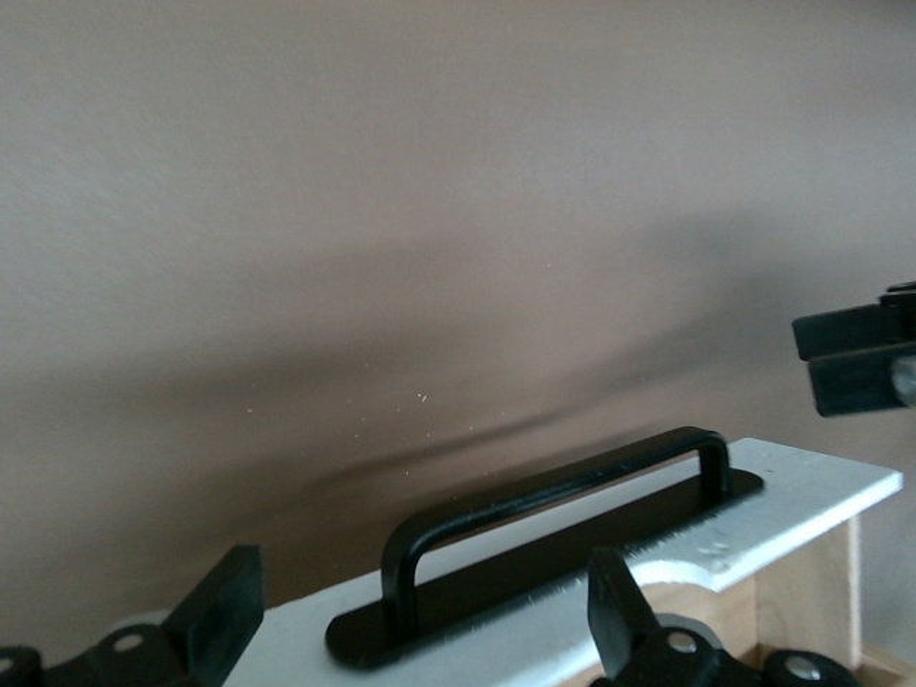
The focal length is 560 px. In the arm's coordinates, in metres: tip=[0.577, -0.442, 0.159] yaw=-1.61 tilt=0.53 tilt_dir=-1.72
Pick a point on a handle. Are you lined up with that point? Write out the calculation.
Handle: pixel (557, 494)
Spot straight below the gripper: (291, 427)
Error right in the picture: about 0.083 m
Error up in the picture: about -0.013 m
Picture right, in the arm's axes = (cos(yaw), sin(yaw)) = (cos(-1.61), sin(-1.61)) = (-0.039, -0.999)
Picture up, in the arm's axes = (-sin(yaw), cos(yaw)) = (0.999, -0.039)
Move = error right * picture right + error up * picture up = 0.083 * (-0.039, -0.999) + (-0.013) * (0.999, -0.039) = (-0.016, -0.082) m
Goal = tip + move = (0.577, -0.442) + (-0.016, -0.082) = (0.561, -0.524) m
Length of the move = sqrt((-0.016)^2 + (-0.082)^2) = 0.084 m
Lined up (within 0.02 m)? 0.084 >= 0.02, so no
